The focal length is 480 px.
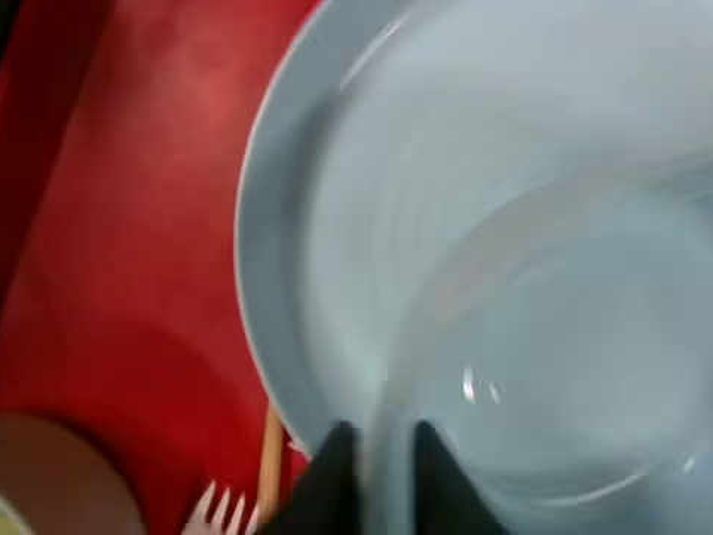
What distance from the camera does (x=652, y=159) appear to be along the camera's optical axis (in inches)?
4.95

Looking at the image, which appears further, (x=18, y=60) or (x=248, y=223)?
(x=18, y=60)

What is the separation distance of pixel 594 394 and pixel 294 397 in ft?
0.282

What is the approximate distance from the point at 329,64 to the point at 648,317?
112 millimetres

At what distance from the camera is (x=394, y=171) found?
14.0cm

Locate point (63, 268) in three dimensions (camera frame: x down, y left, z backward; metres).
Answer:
(0.000, 0.102, -0.173)

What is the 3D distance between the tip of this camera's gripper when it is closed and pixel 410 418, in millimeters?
52

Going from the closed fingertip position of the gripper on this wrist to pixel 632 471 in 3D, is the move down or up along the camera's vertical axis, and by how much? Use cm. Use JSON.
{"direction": "down", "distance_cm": 2.4}

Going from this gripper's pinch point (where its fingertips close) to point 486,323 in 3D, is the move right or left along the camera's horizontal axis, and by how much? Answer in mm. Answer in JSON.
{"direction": "right", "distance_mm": 33}

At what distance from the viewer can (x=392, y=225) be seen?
0.464 feet

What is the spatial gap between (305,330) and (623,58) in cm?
11.6

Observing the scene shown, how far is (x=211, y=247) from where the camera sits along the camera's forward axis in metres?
0.161

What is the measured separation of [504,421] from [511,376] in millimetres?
14

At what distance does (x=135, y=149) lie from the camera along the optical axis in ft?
0.538

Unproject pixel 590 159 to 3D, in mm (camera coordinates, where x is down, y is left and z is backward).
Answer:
(-30, -65, -129)

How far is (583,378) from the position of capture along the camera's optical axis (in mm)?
134

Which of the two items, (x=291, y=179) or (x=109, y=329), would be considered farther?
(x=109, y=329)

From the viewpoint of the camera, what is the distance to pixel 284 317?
141mm

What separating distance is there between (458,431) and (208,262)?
0.315 feet

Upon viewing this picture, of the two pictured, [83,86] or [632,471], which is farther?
[83,86]

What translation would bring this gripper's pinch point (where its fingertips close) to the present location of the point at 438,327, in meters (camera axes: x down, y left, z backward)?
(-0.017, -0.019, -0.047)

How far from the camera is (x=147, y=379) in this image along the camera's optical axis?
0.170 meters

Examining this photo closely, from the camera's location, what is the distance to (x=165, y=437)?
0.171 meters

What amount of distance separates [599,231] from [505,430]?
0.209 ft

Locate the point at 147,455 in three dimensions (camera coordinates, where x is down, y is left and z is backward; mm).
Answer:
(66, 73, -173)
